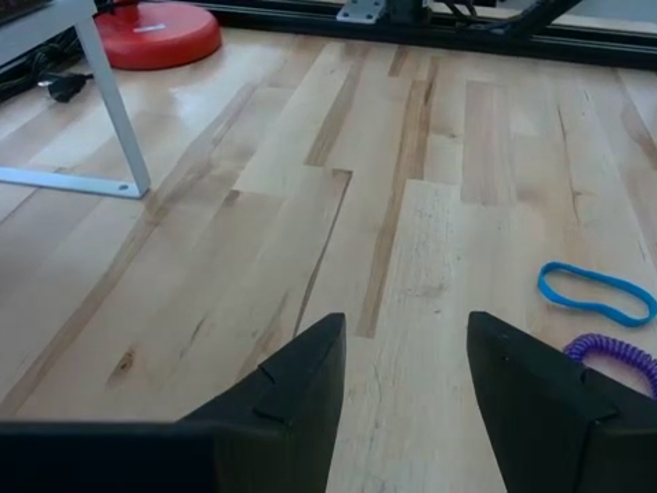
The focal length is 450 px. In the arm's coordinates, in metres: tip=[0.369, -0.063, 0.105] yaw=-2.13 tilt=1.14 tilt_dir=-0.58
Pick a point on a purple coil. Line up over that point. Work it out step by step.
Purple coil: at (628, 358)
Going straight down, the gripper lands at: (380, 489)
Offset right in the image: about 0.138 m
Offset up in the image: about 0.066 m
Image right, in the arm's axes = (cos(yaw), sin(yaw)) = (cos(-2.13), sin(-2.13)) = (-0.531, -0.848)
Image up, in the arm's axes = (-sin(yaw), cos(yaw)) = (0.848, -0.531)
Move = offset right * image right + offset up * image up = 0.138 * (-0.531, -0.848) + 0.066 * (0.848, -0.531) = (-0.017, -0.152) m
Target = tip + move = (0.369, -0.063) + (-0.017, -0.152) = (0.352, -0.215) m
Length of the move = sqrt((-0.017)^2 + (-0.152)^2) = 0.153 m
Already lined up (within 0.02 m)? 0.153 >= 0.02, so no
